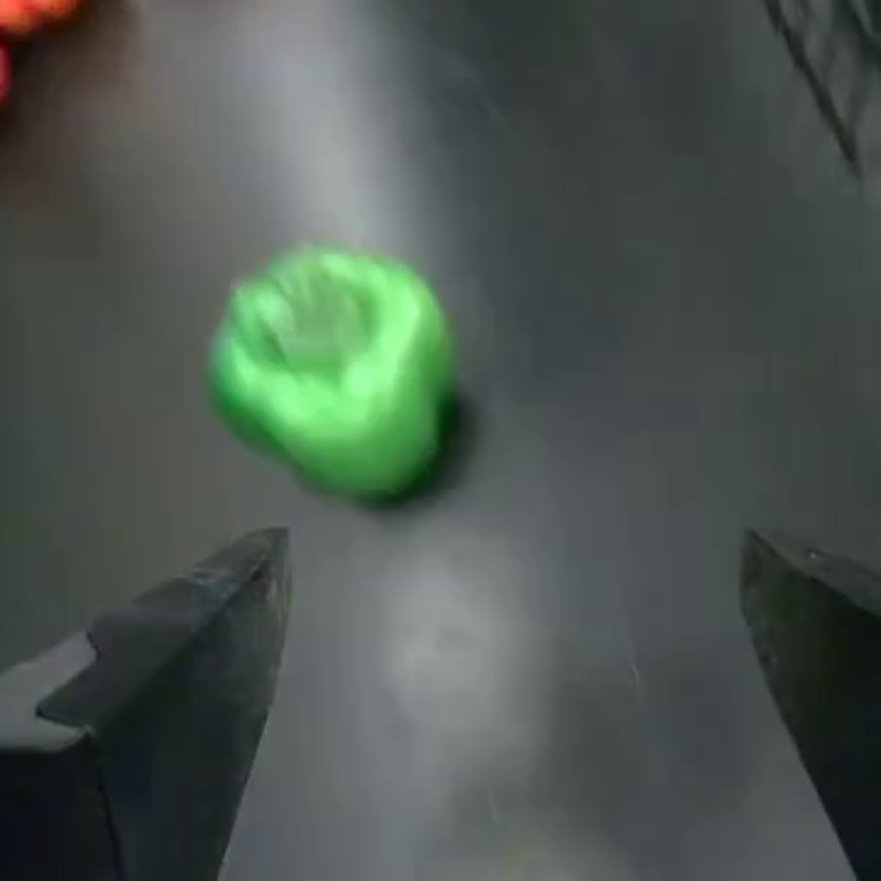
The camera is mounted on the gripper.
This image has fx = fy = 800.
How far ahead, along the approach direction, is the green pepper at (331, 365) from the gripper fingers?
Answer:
0.130 m
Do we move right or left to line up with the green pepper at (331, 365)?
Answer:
left
